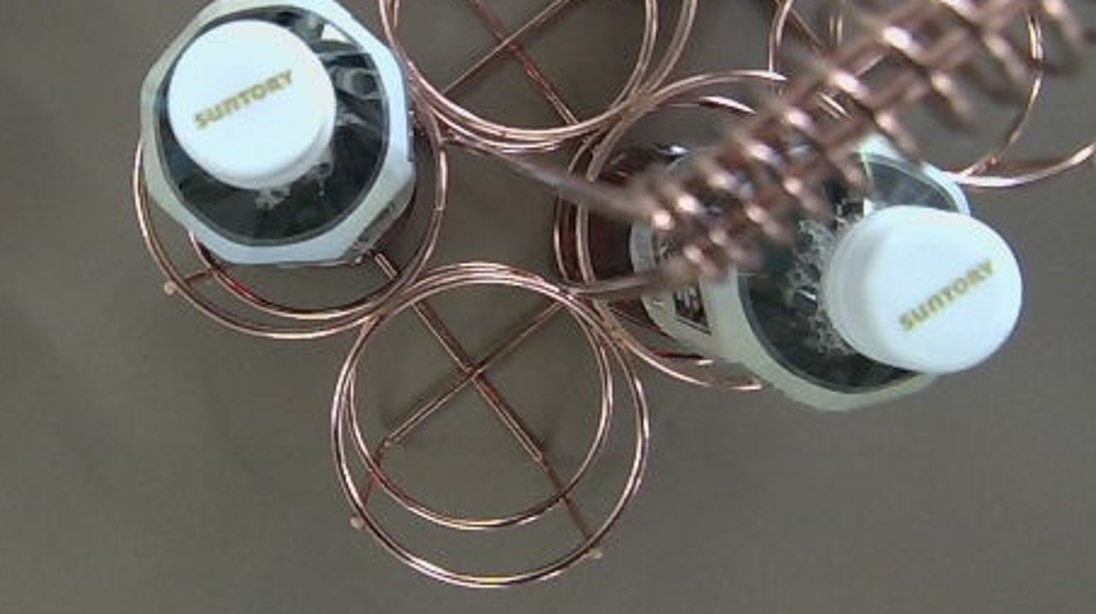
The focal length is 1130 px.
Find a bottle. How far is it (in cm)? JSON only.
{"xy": [279, 158], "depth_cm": 23.5}
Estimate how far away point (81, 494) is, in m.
0.417
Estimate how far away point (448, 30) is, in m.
0.414
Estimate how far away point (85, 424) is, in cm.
41.7
